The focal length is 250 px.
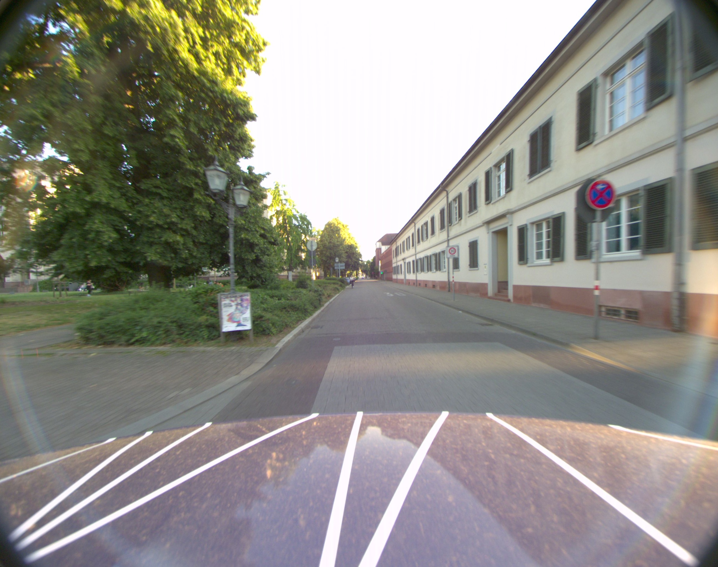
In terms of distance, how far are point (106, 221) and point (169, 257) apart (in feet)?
7.58

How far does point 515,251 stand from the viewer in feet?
36.1

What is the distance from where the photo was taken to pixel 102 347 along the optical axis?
5814mm

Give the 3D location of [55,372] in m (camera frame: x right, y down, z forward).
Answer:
(-5.87, 1.65, 4.85)

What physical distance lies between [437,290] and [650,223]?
632 inches

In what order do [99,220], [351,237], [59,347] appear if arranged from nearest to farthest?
1. [59,347]
2. [99,220]
3. [351,237]

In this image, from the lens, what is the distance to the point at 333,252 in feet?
170

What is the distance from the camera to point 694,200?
16.3 feet

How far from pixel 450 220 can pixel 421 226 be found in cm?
955

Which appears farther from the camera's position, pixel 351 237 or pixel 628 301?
pixel 351 237

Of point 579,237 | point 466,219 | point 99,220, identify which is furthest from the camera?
point 466,219

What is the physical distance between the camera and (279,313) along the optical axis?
9.11m

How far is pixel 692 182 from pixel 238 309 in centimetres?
986

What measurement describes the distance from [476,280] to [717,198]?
10.4 m

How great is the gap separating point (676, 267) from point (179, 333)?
11287mm

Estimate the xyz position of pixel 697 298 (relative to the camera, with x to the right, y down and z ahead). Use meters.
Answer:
(6.75, 0.23, 5.04)

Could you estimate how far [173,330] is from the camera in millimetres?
6166

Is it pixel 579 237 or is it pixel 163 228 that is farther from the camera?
pixel 163 228

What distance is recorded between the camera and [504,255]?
42.6 feet

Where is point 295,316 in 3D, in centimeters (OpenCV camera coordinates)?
(-240, 111, 941)

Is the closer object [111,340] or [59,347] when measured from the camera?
[111,340]

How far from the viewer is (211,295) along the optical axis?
27.4 ft

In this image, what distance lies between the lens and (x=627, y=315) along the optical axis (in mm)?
6578
